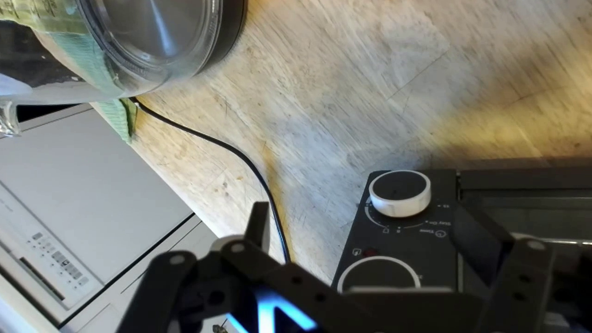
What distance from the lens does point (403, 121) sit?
29.2 cm

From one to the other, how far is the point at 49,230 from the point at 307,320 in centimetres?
128.2

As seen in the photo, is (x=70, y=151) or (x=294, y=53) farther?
(x=70, y=151)

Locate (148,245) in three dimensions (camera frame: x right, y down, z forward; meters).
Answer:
(-0.570, 0.291, 1.292)

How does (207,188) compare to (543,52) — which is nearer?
(543,52)

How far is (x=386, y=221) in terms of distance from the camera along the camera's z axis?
0.229m

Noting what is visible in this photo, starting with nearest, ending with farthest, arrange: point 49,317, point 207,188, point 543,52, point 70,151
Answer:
1. point 543,52
2. point 207,188
3. point 49,317
4. point 70,151

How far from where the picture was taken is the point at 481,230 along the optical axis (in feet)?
0.441

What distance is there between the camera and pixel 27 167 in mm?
1112

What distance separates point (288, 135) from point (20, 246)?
107.7 cm

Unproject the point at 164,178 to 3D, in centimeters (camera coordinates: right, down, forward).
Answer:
(-17.9, 1.3, 45.5)

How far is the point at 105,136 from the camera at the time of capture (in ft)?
4.446

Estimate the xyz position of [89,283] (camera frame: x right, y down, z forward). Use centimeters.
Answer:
(-67.0, 37.0, 109.2)

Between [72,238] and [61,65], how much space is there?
43.69 inches

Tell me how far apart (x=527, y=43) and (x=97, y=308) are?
128.5 centimetres

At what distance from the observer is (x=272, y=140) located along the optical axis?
35.7 centimetres

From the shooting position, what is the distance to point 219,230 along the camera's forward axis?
0.459 meters

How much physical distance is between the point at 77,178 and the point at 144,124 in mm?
989

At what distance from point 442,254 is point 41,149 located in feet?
4.528

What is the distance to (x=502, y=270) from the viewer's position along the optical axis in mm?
95

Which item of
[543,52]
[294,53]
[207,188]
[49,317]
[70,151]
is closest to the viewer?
[543,52]

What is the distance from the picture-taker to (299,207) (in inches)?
15.09

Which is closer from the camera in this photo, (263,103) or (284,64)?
(284,64)
